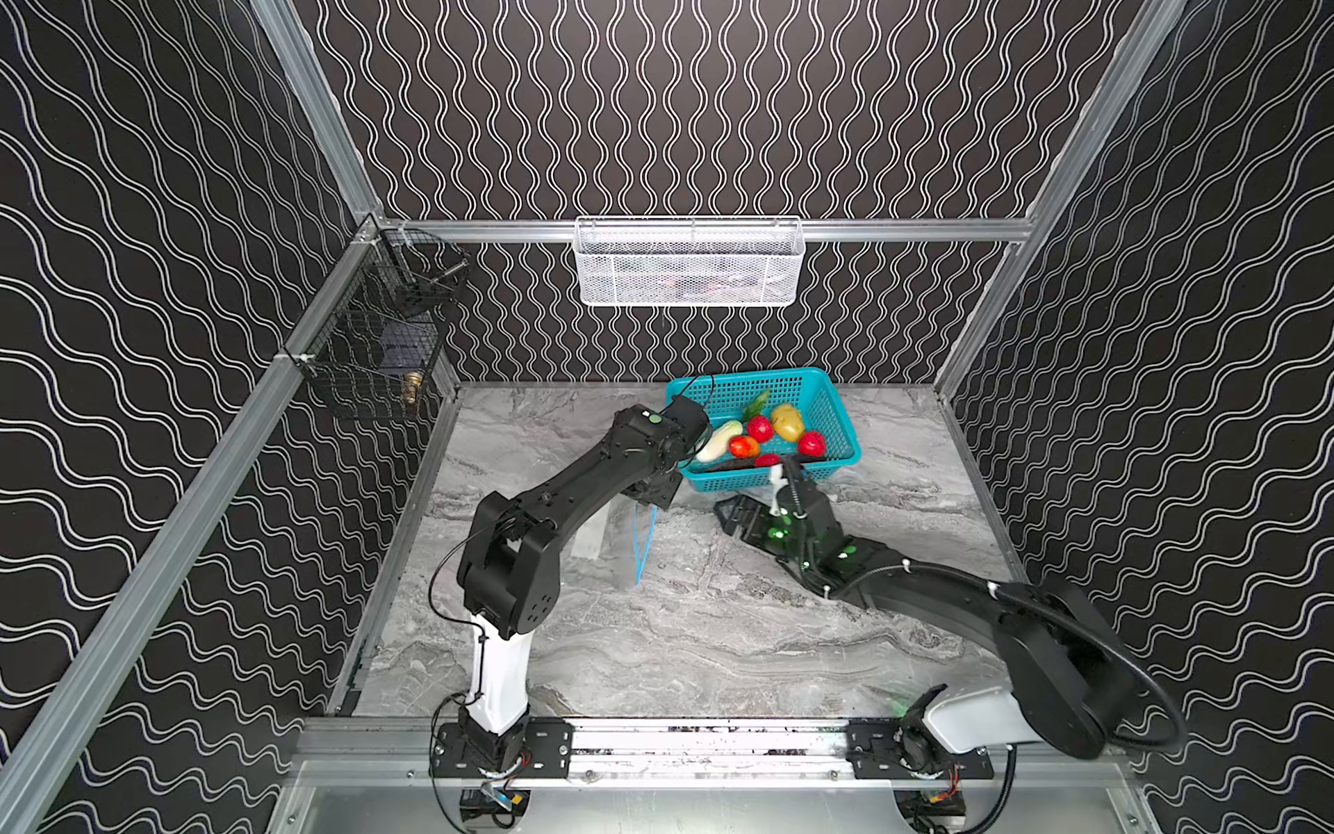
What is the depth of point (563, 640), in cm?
86.5
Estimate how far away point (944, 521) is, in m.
1.003
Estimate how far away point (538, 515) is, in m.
0.517
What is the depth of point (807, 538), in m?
0.676
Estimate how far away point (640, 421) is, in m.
0.650
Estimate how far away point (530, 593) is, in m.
0.500
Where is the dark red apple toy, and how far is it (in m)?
(761, 429), 1.078 m
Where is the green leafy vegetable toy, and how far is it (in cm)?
(754, 409), 111.6 cm
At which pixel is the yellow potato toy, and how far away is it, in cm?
(786, 422), 110.3 cm
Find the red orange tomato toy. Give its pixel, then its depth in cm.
(741, 446), 104.5 cm
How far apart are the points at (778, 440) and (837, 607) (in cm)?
36.9
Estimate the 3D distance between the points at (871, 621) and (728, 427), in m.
0.451
